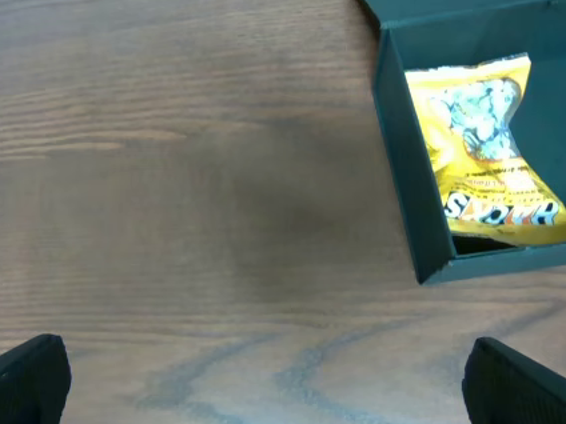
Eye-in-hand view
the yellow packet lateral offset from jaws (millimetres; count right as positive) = 171
